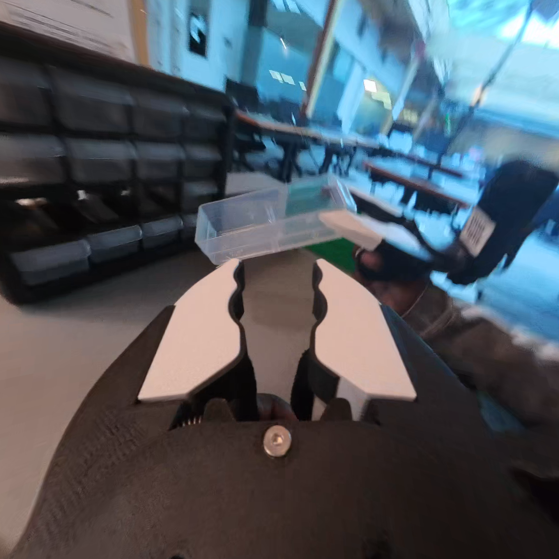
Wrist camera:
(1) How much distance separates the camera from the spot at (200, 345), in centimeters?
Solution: 7.6 centimeters
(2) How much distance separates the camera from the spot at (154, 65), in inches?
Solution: 146.2 inches
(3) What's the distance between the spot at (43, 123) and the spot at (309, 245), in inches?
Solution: 15.3 inches
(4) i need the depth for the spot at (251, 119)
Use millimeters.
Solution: 2108 millimeters
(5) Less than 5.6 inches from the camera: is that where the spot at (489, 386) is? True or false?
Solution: False
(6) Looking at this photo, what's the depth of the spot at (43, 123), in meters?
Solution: 0.184 meters
